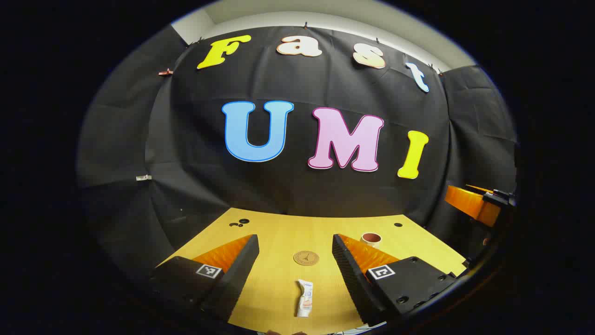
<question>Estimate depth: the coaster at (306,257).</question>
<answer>0.436 meters.</answer>
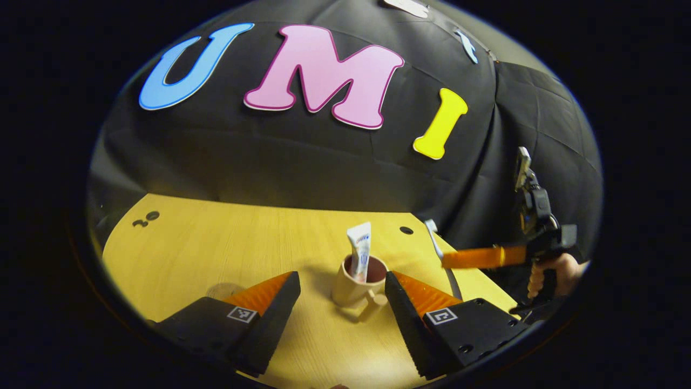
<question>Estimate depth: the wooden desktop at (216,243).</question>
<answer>0.298 meters.</answer>
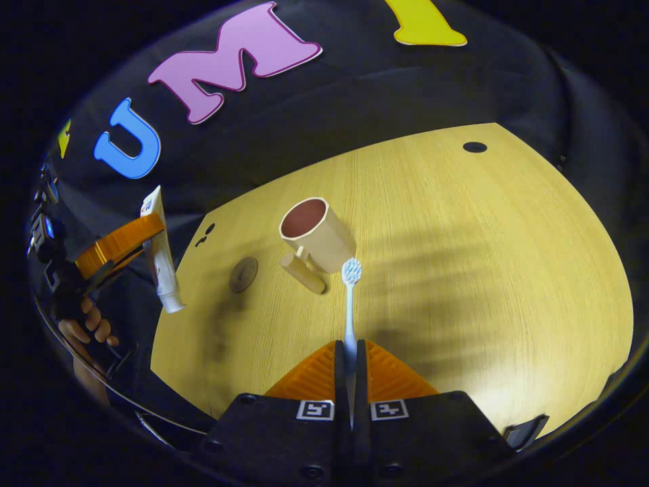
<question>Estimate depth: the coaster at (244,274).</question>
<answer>0.434 meters.</answer>
